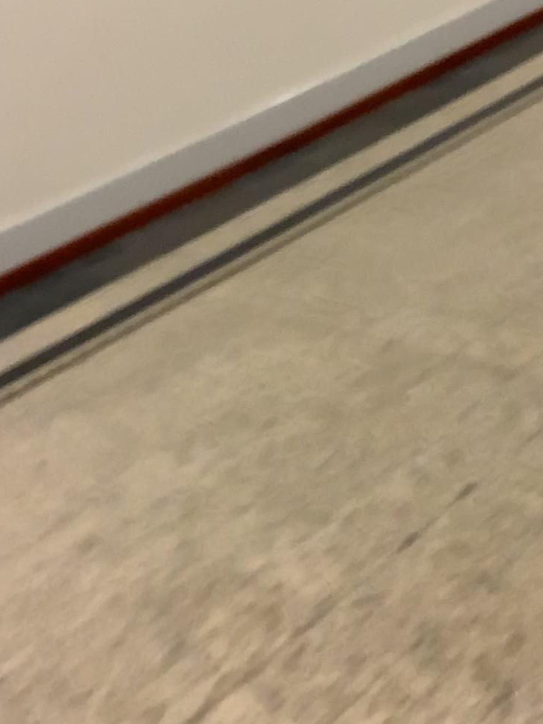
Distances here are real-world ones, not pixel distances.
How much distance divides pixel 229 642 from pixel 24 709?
1.22 feet

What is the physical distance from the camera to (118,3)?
13.7 feet

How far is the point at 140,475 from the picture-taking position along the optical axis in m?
2.74

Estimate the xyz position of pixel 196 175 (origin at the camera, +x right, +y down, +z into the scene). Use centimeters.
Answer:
(-28, -70, 448)

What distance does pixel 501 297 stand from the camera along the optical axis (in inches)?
120

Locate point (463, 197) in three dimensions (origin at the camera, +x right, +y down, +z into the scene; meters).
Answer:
(0.61, -0.52, 3.75)

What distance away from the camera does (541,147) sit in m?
3.97

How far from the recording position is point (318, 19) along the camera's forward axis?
15.6 feet

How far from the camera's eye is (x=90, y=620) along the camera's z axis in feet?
7.57

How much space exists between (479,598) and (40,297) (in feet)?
7.35

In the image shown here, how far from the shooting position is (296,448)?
266 cm

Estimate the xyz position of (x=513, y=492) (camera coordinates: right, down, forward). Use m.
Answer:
(0.47, 0.25, 2.31)

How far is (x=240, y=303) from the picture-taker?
3456 mm

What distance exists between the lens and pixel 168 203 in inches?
175
